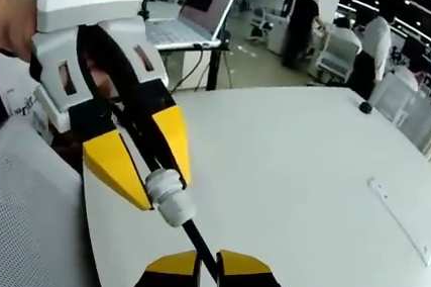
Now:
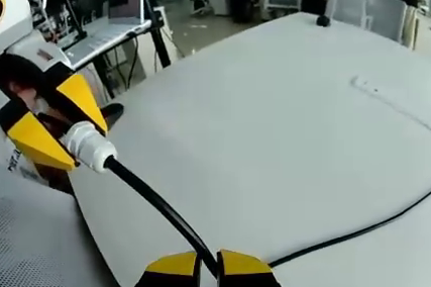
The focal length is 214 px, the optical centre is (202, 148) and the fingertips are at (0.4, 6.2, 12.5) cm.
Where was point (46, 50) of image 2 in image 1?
[146, 52]
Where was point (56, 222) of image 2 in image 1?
[56, 198]
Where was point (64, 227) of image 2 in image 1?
[62, 206]
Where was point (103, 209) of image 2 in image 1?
[108, 207]
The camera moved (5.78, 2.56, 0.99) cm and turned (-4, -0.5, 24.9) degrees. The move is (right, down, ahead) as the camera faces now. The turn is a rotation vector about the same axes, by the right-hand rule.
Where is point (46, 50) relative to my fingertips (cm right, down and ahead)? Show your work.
Same point in image 1: (146, 52)
Lens distortion: too large to triangulate
Estimated depth ~ 13.3 cm
Right of the camera ~ -13.3 cm
Down from the camera ~ -8.4 cm
Offset = (right, down, depth) - fingertips = (-13.3, -8.4, 13.3) - (0.4, 6.2, 12.5) = (-13.7, -14.6, 0.8) cm
Would the fingertips close on that exact spot? no
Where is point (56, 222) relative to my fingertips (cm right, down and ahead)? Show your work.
Same point in image 1: (56, 198)
Lens distortion: too large to triangulate
Estimated depth ~ 25.5 cm
Right of the camera ~ -22.2 cm
Down from the camera ~ 11.4 cm
Offset = (right, down, depth) - fingertips = (-22.2, 11.4, 25.5) - (0.4, 6.2, 12.5) = (-22.6, 5.2, 13.0) cm
Would the fingertips close on that exact spot? no
